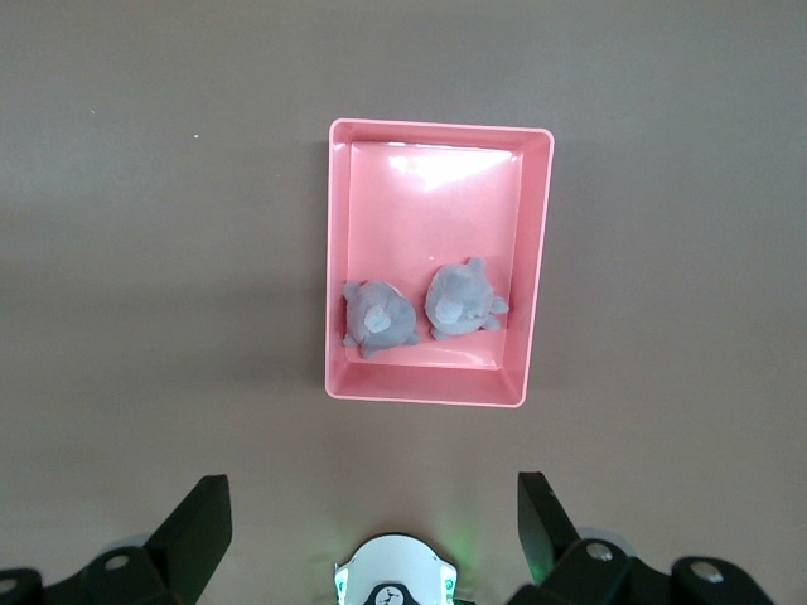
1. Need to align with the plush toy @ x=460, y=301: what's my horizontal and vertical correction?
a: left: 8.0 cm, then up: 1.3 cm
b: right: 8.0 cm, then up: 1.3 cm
b
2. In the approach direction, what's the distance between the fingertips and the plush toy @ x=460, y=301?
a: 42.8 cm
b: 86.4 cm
a
